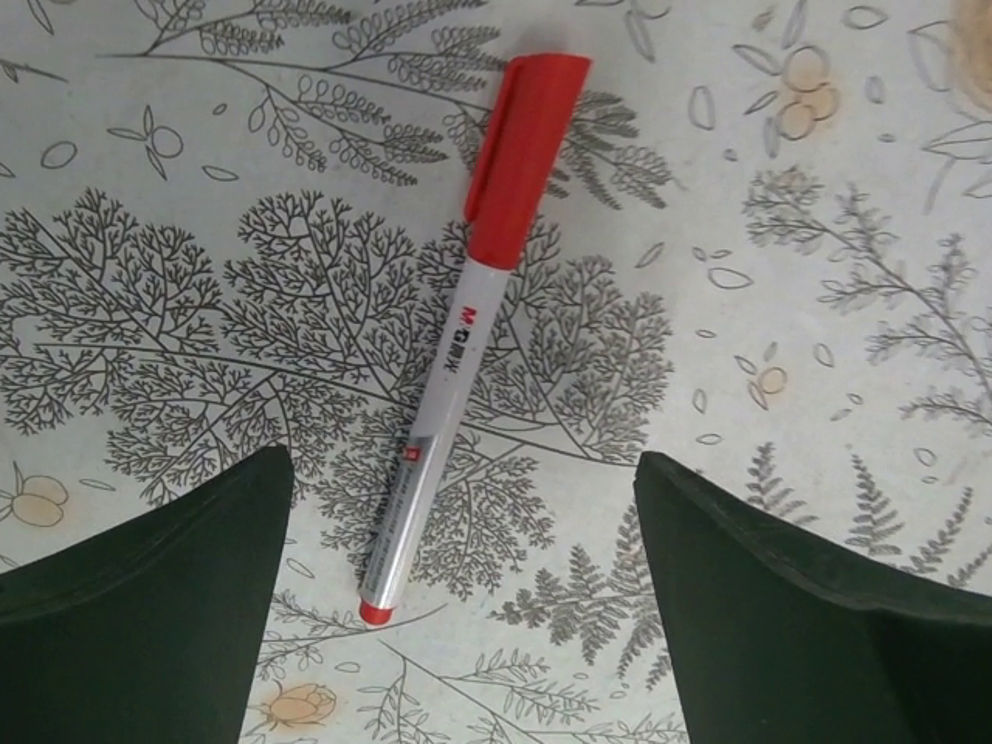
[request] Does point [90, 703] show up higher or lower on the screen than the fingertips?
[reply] lower
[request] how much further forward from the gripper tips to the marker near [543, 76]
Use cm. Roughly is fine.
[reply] 4
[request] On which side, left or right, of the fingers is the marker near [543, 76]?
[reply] right
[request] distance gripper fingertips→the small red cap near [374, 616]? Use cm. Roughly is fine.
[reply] 5
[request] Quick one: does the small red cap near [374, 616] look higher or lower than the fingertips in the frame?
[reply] lower
